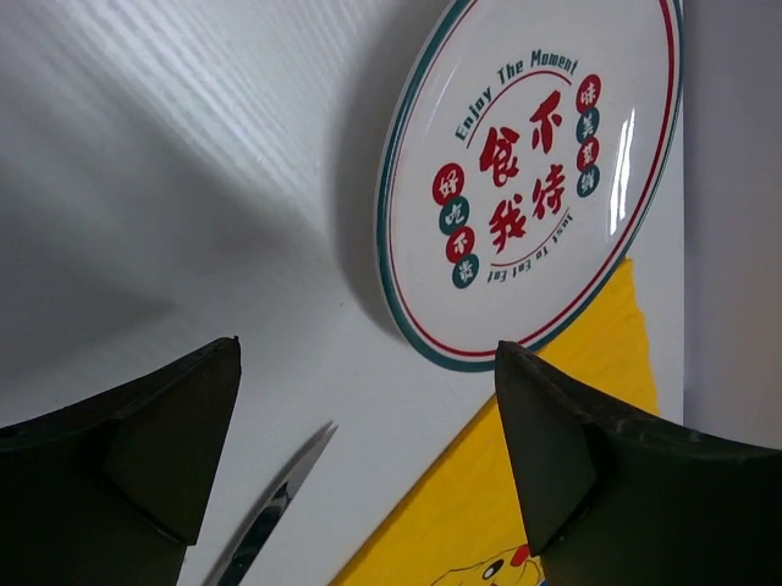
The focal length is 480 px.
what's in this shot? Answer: A wrist-camera view of a printed plate, a pointed metal blade and a cloth with a cartoon face on a pale surface, with two dark gripper fingers in the foreground.
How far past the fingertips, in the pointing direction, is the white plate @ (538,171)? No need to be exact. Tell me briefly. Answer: The gripper's remaining advance to be level with the white plate @ (538,171) is 123 millimeters.
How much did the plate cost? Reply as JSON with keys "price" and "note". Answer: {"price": null, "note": "can't tell the price from the photo"}
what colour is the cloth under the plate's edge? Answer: It's yellow.
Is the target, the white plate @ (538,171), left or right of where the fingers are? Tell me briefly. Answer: Relative to my fingers, the white plate @ (538,171) is on my right.
